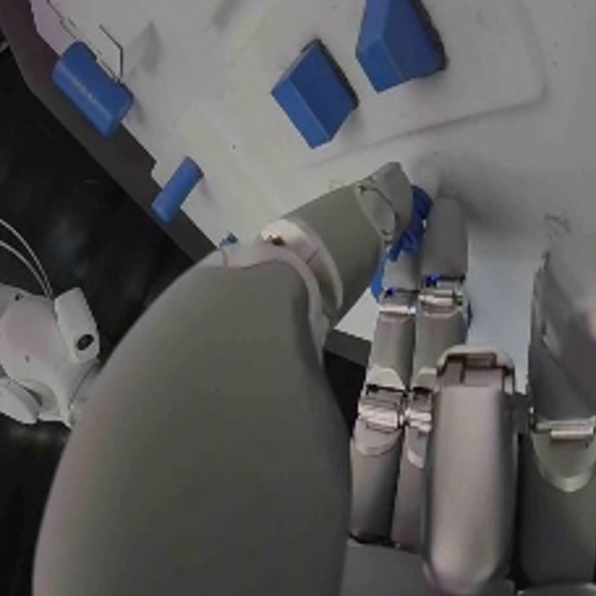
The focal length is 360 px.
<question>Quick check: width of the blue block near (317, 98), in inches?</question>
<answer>0.8</answer>
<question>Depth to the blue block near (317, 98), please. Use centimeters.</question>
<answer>9.8</answer>
